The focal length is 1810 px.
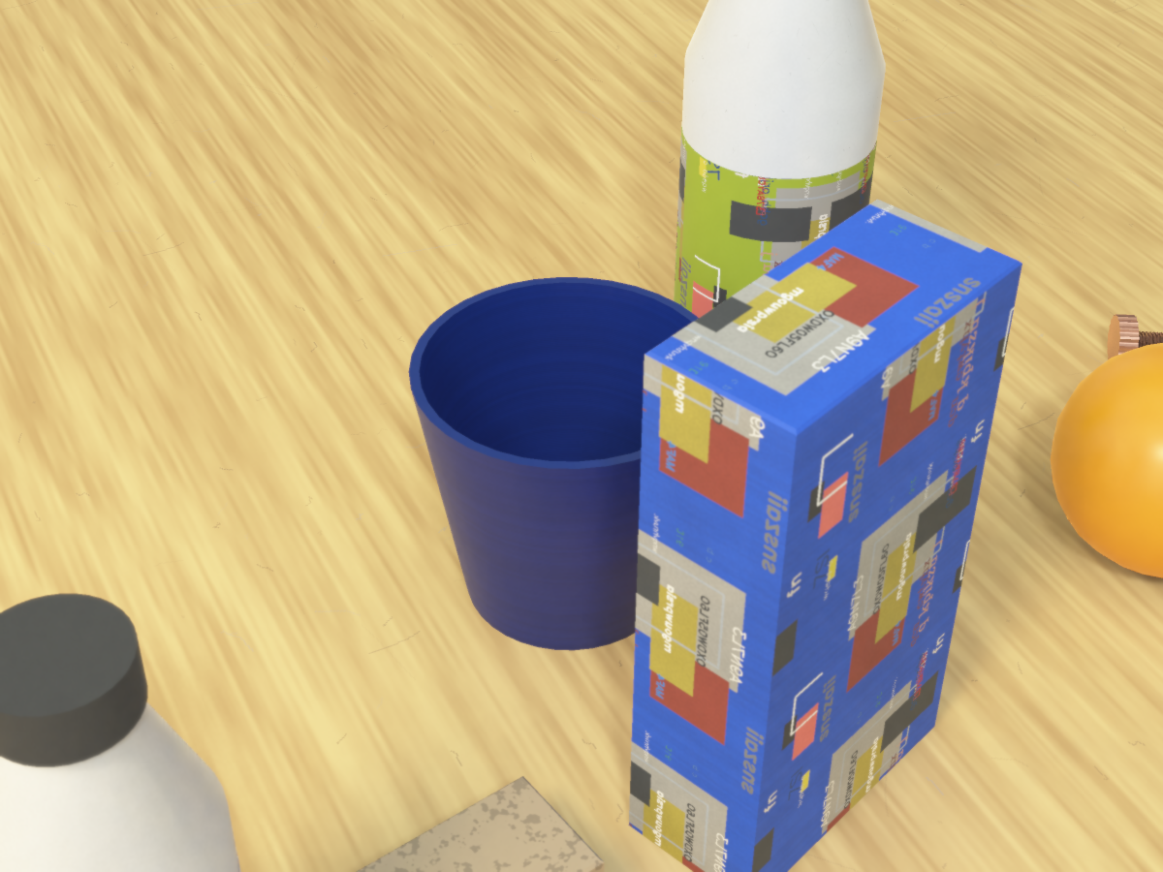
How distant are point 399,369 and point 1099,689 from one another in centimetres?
26.7

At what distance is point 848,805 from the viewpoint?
1.618ft

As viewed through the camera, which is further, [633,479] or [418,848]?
[633,479]

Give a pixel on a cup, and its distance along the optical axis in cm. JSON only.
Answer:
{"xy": [548, 405], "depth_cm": 56.8}

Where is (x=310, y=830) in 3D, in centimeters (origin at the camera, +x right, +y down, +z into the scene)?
(-7.3, 10.7, 49.0)

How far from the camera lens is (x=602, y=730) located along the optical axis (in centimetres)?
51.9

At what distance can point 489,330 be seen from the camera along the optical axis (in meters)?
0.548

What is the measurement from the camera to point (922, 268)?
1.364ft

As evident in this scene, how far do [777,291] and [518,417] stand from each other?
0.568ft

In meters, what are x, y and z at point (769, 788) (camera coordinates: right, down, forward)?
(0.046, 0.086, 0.443)

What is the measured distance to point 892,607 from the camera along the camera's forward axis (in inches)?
17.82

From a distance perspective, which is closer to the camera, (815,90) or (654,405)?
(654,405)

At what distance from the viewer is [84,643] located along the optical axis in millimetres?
319

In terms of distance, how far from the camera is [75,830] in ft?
1.057

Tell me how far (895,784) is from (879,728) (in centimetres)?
2.8

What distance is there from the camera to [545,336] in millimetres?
557

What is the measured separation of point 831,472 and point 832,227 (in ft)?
0.578

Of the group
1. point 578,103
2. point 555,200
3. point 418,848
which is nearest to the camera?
point 418,848
